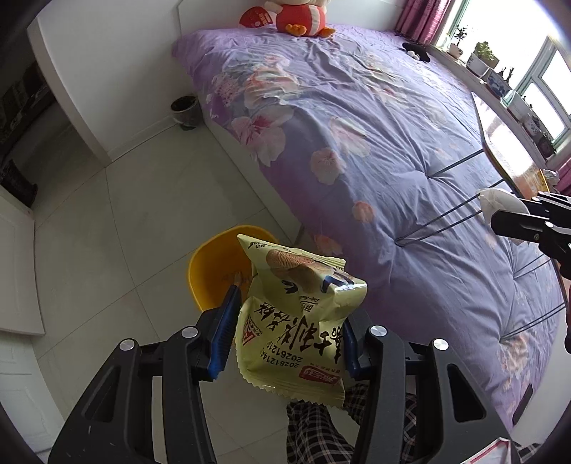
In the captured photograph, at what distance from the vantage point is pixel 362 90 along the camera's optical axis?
0.573m

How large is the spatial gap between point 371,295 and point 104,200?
124.8 centimetres

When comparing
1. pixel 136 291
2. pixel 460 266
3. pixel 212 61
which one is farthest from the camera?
pixel 136 291

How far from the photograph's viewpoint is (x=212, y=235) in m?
0.854

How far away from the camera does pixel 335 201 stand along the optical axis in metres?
0.410

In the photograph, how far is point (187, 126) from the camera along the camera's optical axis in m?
1.030

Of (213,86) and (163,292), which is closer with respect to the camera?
(213,86)

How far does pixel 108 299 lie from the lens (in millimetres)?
696

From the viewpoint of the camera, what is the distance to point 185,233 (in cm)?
84.4

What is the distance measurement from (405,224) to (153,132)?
131.7 cm

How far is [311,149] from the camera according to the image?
431mm

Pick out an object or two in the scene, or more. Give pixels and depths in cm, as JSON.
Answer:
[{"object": "yellow-green snack bag", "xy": [296, 321], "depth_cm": 8.6}, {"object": "small dark bin", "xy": [186, 111], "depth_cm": 90.4}, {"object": "purple flowered cover", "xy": [375, 136], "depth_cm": 47.6}, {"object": "yellow bin", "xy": [218, 271], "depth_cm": 57.5}]

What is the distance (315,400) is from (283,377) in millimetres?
21

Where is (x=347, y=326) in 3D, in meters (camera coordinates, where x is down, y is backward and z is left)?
(0.037, -0.082, -0.026)

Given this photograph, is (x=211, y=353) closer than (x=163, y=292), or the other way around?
(x=211, y=353)

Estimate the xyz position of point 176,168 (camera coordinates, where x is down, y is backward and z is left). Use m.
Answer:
(-0.330, -0.957, 0.537)

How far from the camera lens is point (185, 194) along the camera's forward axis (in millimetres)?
909

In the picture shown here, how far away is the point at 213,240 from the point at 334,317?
1.337ft
